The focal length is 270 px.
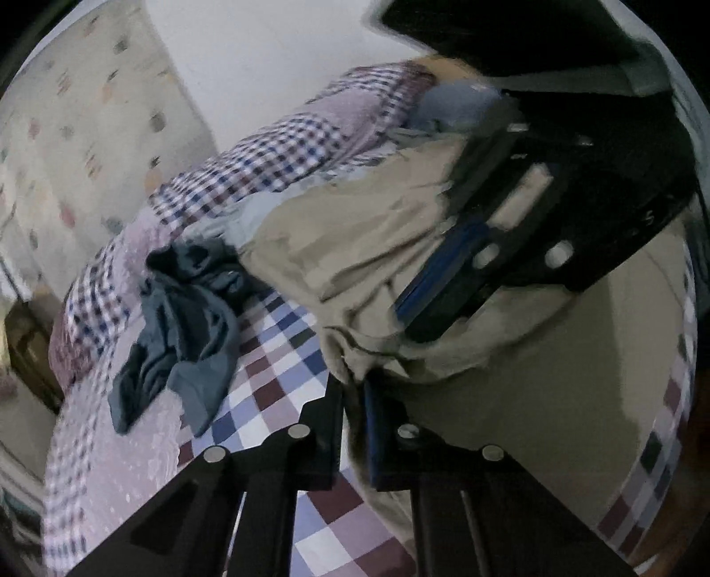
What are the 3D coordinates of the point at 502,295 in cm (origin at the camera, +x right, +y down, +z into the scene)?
(11.0, -0.8, 17.7)

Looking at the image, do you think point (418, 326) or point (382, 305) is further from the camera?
point (382, 305)

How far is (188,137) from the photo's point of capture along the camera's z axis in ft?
2.885

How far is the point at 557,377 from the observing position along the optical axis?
4.77 inches

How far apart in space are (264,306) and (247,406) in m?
0.162

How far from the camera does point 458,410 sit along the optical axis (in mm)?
136

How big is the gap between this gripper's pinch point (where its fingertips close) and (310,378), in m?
0.076

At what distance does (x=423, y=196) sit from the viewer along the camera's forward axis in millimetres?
360

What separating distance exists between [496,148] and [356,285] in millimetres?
182

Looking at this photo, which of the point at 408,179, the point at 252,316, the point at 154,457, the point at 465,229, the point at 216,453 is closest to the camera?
the point at 216,453

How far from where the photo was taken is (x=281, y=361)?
23.0cm

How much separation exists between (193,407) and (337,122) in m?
0.946

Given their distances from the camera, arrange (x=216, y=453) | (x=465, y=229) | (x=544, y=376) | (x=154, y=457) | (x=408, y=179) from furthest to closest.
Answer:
(x=408, y=179) → (x=154, y=457) → (x=544, y=376) → (x=465, y=229) → (x=216, y=453)

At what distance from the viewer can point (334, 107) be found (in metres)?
0.804

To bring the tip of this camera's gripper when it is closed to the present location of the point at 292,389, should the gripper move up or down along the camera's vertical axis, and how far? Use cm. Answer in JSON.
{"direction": "down", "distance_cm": 2.7}

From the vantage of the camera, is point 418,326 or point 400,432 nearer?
point 400,432

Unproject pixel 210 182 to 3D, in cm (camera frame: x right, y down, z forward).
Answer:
(-41.4, -37.1, 67.5)

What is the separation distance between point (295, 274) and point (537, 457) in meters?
0.289

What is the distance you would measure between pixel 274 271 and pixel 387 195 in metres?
0.217

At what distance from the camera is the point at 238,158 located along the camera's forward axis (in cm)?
72.7

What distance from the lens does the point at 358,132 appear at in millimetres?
843

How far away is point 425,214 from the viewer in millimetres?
316

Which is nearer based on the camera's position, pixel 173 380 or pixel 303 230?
pixel 173 380

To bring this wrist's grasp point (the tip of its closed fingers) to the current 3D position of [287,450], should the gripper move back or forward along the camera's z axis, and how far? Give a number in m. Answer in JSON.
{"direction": "back", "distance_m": 0.064}

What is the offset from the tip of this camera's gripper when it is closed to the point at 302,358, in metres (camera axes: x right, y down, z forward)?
(-0.038, 0.007, 0.089)

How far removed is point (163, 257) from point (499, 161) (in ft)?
1.213

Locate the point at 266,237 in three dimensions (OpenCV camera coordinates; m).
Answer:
(-0.120, -0.101, 0.374)
